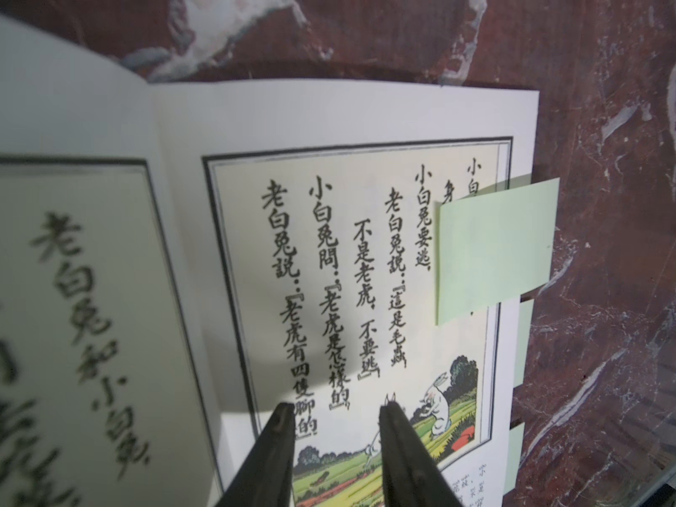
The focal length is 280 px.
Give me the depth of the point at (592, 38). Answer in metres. 0.14
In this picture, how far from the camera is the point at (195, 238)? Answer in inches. 3
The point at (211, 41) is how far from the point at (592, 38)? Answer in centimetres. 18
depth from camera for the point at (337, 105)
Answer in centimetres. 9
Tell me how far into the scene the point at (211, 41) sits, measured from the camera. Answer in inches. 3
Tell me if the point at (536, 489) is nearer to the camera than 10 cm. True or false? False
